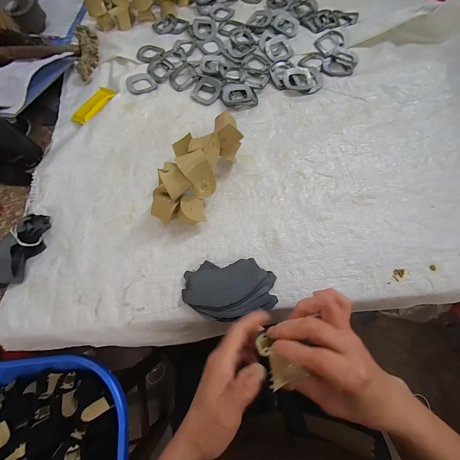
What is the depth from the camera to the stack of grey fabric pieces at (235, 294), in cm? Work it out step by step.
Opposite edges: (181, 291), (273, 286)
Real size across the line of sight ≈ 13.6 cm
Size in pixels = √((273 − 181)² + (291 − 286)²) = 92 px
Focal length ≈ 220 px
Depth = focal length × real size ÷ size in pixels = 220 × 13.6 ÷ 92 = 32.5 cm
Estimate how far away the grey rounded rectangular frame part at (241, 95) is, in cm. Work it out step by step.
Opposite edges: (220, 96), (256, 96)
Real size across the line of sight ≈ 7.6 cm
Size in pixels = 256 − 220 = 36 px
Depth = focal length × real size ÷ size in pixels = 220 × 7.6 ÷ 36 = 46.4 cm
